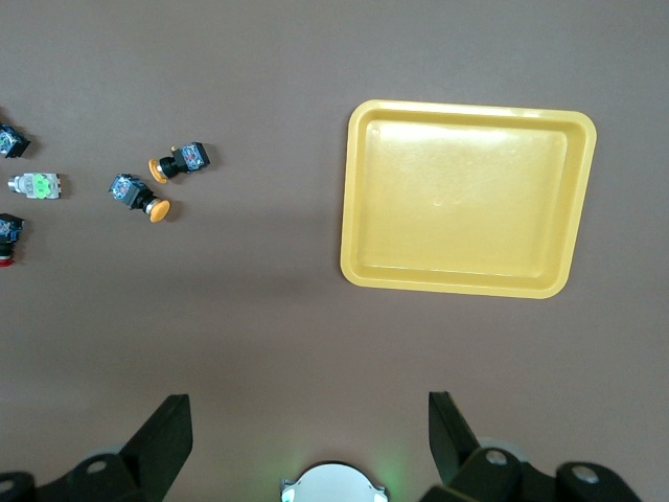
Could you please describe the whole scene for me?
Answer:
An empty, shallow yellow tray with rounded corners lies on a plain grey surface. To the left are several small parts, some black and blue with orange or red ends and one whitish with a green patch. Dark gripper parts and a rounded white piece are visible along the bottom edge.
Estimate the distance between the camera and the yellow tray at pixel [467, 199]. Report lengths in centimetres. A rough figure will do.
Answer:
approximately 59 cm
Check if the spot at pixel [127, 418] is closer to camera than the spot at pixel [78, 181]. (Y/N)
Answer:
N
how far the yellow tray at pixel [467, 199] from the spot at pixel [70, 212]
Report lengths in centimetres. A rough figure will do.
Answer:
approximately 61 cm
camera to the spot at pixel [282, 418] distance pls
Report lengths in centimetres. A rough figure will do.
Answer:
approximately 69 cm
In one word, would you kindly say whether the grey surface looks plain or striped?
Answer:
Plain
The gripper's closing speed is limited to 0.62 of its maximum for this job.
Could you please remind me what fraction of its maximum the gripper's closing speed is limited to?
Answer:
The closing speed is limited to 0.62 of its maximum.
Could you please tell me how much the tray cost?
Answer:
I'm sorry, but the photo doesn't show what the tray cost.
